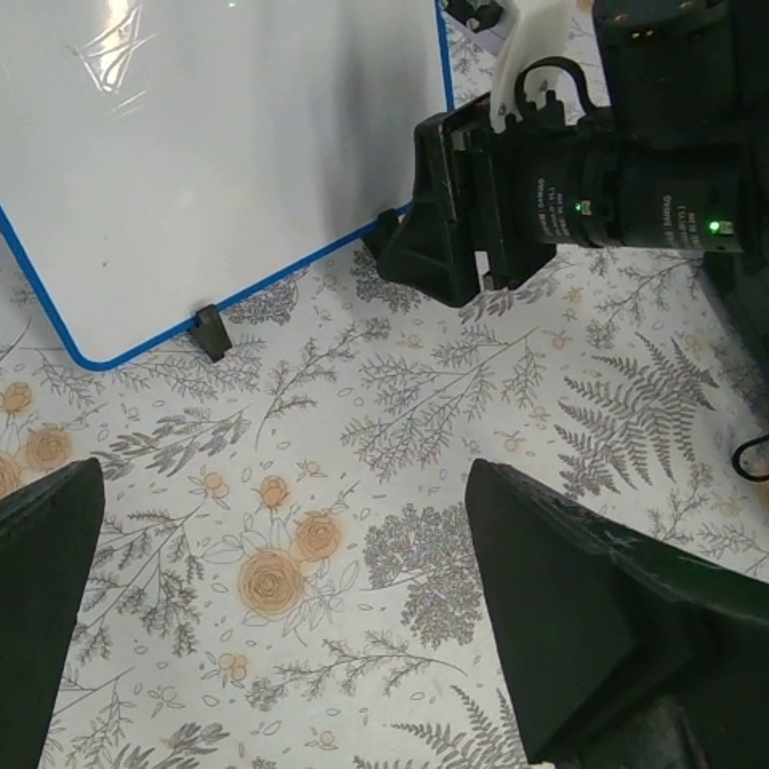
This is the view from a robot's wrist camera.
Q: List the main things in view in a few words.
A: Whiteboard, black clips, robotic arm, gripper fingers, floral-patterned covering
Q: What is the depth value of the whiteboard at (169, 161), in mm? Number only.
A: 386
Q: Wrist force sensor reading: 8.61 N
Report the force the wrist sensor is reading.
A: The wrist force sensor reads 8.61 N.
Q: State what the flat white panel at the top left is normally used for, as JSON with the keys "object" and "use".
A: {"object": "whiteboard", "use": "writing and drawing with erasable markers"}
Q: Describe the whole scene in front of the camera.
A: A whiteboard with a blue edge lies on a pale surface printed with grey leaves and orange flowers. A black robotic arm with a gripper reaches in from the right, near a dark clip on the board's edge. Two dark gripper fingers show at the lower left and lower right.
